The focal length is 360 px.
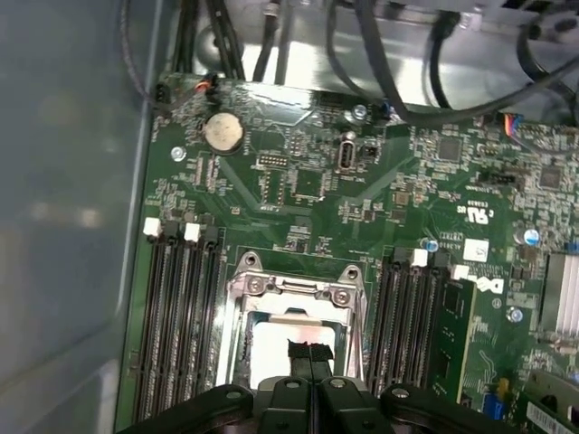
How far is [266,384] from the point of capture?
0.116m

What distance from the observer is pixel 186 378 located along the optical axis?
0.644ft

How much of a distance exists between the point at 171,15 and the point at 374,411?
0.221 meters

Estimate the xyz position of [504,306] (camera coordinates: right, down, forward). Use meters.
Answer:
(0.121, 0.048, 0.199)

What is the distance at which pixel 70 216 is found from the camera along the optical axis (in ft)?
0.450

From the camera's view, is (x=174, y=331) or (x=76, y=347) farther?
(x=174, y=331)

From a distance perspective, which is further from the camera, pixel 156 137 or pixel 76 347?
pixel 156 137

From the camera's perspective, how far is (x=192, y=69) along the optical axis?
0.696 ft

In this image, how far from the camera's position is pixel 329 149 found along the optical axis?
0.197m

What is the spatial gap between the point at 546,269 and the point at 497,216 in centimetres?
4.1

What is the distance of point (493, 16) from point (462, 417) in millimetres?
219

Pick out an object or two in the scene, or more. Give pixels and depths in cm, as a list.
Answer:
- cpu (270, 351): 18.3 cm

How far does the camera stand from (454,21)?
0.202 meters

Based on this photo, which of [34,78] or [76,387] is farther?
[76,387]

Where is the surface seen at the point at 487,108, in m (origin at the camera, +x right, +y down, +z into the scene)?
(0.105, -0.060, 0.187)

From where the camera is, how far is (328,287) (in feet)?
0.631

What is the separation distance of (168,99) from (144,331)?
127 mm

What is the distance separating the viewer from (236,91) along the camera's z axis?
0.196 meters
